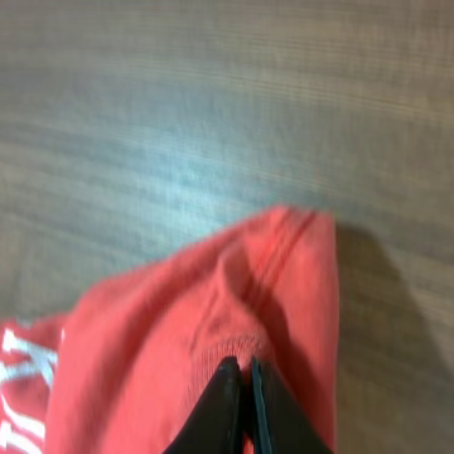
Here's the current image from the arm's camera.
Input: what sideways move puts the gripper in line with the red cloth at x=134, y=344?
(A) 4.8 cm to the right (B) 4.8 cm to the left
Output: (B)
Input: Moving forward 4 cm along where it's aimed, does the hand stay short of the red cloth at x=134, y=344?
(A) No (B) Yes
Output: (B)
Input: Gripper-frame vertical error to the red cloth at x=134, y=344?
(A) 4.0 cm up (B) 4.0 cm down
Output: (B)
